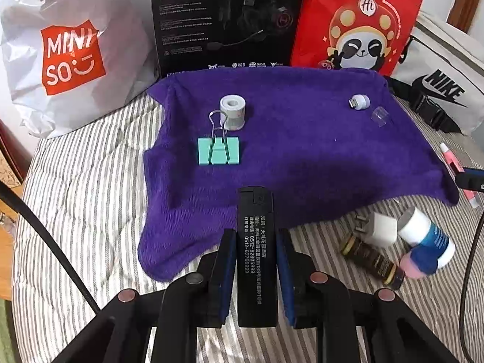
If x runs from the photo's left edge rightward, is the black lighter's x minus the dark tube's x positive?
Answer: No.
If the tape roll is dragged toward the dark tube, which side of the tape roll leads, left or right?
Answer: Right.
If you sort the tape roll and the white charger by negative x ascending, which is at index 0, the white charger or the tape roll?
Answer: The white charger.
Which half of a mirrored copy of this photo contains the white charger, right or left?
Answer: Left.
